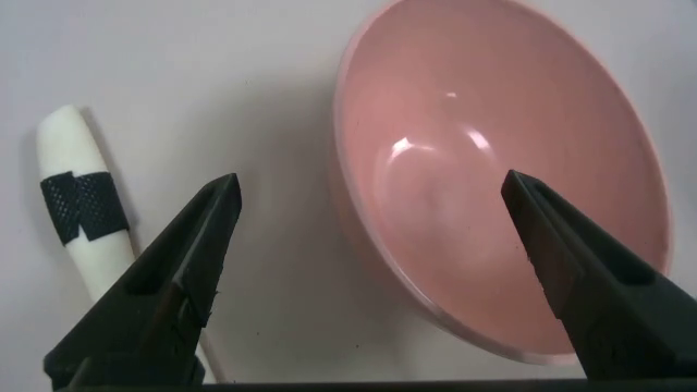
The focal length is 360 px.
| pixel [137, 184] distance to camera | 6 inches. |
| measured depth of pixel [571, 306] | 3 inches. |
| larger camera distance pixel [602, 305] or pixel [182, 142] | Pixel [182, 142]. |
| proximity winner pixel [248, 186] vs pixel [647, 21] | Pixel [248, 186]. |
